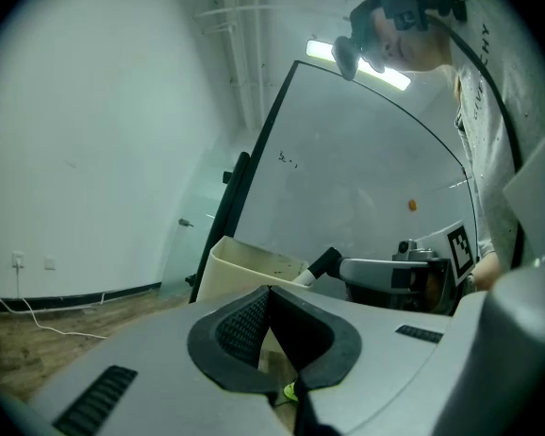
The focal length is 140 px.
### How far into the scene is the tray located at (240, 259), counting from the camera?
Approximately 19.2 centimeters.

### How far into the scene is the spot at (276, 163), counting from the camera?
Approximately 29.0 centimeters.

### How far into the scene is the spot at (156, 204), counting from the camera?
Approximately 136.6 centimeters.

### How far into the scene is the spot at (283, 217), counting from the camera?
Approximately 26.8 centimeters.

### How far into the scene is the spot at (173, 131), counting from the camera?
Approximately 131.0 centimeters.

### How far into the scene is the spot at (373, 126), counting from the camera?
Approximately 37.1 centimeters.

